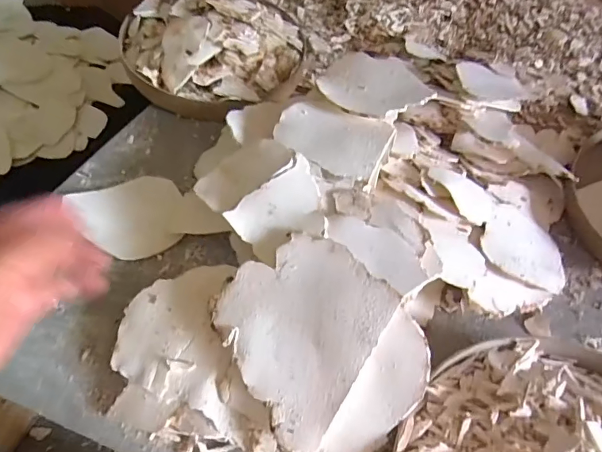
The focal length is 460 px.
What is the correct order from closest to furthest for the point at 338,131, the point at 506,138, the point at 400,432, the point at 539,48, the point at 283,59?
the point at 400,432, the point at 338,131, the point at 506,138, the point at 283,59, the point at 539,48

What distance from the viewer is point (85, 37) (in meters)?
1.25

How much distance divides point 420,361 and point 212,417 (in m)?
0.19

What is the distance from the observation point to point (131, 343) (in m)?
0.44

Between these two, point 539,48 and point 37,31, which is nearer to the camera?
point 539,48

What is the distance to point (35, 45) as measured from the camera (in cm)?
109.0

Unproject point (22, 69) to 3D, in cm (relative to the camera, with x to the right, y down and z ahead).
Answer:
(-61.3, -34.5, 100.7)

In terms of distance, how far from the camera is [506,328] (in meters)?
0.50

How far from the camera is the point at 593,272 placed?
550mm

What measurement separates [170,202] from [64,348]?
0.21m

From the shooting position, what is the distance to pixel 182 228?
0.56 metres

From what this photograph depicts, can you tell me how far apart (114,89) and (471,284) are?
0.98m

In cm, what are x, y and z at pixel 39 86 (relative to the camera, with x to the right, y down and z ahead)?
(-57.6, -30.7, 100.6)

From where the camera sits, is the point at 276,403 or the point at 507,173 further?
the point at 507,173

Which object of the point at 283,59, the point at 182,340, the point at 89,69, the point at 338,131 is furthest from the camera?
the point at 89,69

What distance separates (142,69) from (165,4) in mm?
141

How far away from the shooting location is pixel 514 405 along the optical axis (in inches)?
15.79

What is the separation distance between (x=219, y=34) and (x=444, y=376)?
1.811ft

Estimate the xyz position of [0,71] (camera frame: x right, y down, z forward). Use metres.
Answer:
(-0.645, -0.333, 0.983)

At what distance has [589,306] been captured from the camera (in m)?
0.52

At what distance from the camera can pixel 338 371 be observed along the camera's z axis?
39.4 centimetres

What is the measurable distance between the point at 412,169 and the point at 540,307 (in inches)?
8.49

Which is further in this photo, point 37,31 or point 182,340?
point 37,31
